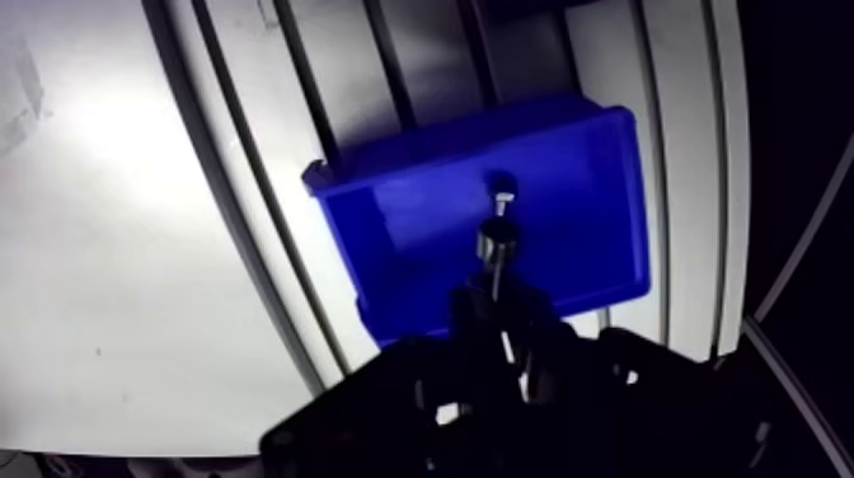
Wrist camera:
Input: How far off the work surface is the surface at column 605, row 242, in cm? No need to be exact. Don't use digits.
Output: three centimetres
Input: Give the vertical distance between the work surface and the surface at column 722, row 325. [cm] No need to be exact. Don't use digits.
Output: zero centimetres
